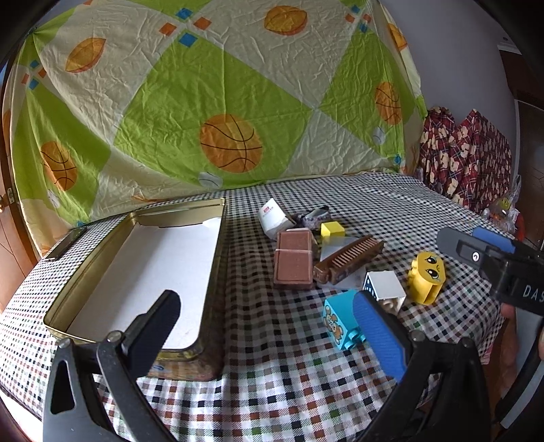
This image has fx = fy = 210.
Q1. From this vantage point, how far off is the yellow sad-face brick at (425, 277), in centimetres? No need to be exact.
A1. 17

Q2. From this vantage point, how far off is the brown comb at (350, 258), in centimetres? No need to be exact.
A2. 20

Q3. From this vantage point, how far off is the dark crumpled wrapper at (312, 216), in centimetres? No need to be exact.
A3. 30

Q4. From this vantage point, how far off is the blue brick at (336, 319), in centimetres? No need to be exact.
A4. 15

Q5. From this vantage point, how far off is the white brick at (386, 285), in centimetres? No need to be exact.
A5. 17

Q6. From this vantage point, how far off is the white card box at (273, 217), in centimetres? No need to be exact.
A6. 31

